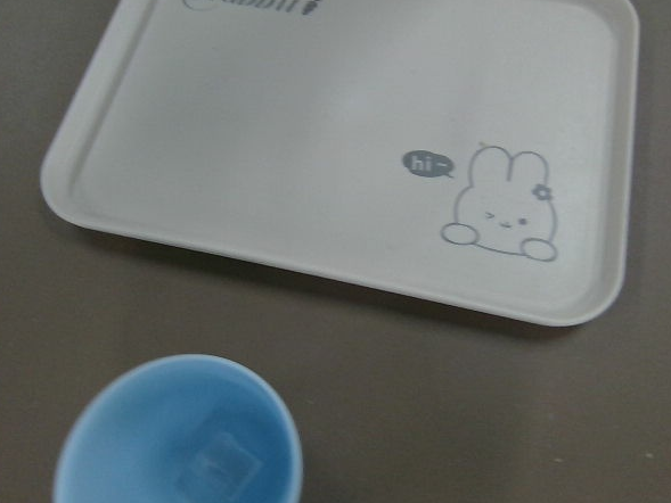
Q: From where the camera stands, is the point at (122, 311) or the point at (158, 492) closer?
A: The point at (158, 492)
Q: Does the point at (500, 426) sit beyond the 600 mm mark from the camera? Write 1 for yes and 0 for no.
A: 0
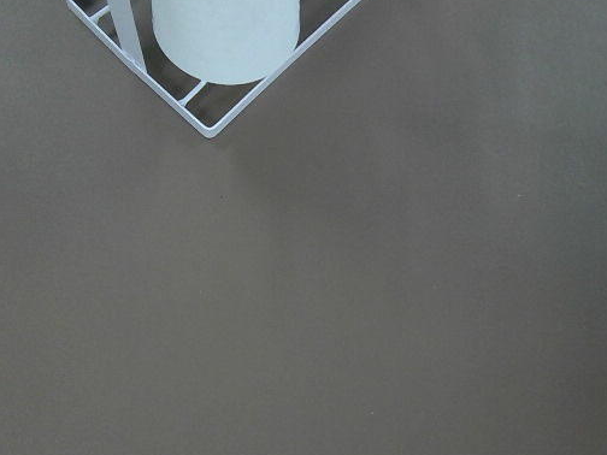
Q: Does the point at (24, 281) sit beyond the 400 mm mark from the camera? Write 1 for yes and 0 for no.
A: 0
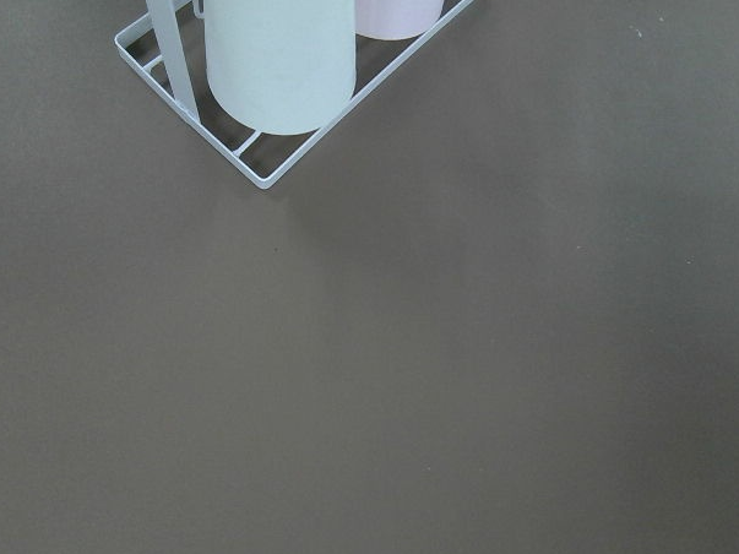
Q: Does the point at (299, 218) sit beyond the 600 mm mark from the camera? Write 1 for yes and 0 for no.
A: 0
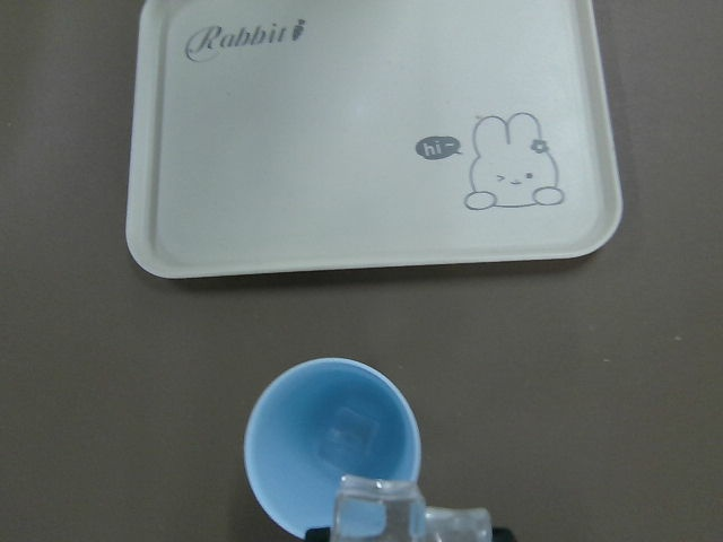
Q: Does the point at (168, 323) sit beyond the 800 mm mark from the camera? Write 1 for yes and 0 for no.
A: 0
